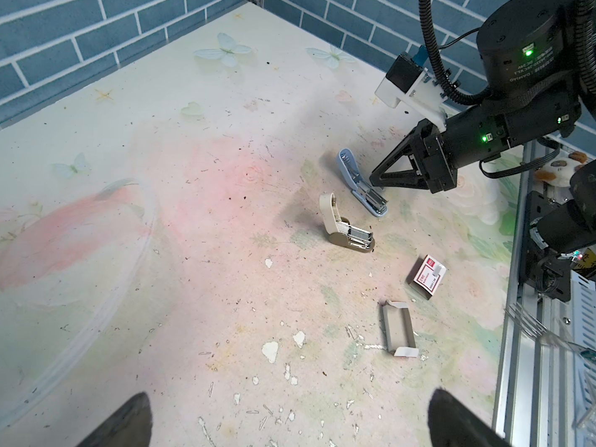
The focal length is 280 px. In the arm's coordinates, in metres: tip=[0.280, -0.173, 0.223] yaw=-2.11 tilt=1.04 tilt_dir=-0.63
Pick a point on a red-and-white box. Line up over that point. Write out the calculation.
Red-and-white box: pixel (428, 277)
Going straight down, the gripper lands at: (248, 423)
Gap right in the picture ≈ 0.227 m
Gap up in the picture ≈ 0.154 m
Picture right, in the arm's axes = (cos(yaw), sin(yaw)) = (cos(-2.11), sin(-2.11)) = (-0.513, -0.858)
Picture up, in the arm's axes = (-sin(yaw), cos(yaw)) = (0.858, -0.513)
Move = gap right × picture right + gap up × picture up = 0.227 × (-0.513, -0.858) + 0.154 × (0.858, -0.513) = (0.016, -0.274) m
Goal = tip + move = (0.280, -0.173) + (0.016, -0.274) = (0.296, -0.447) m
Length of the move = √(0.016² + (-0.274)²) = 0.274 m
Already lined up (within 0.02 m)? 0.274 ≥ 0.02, so no
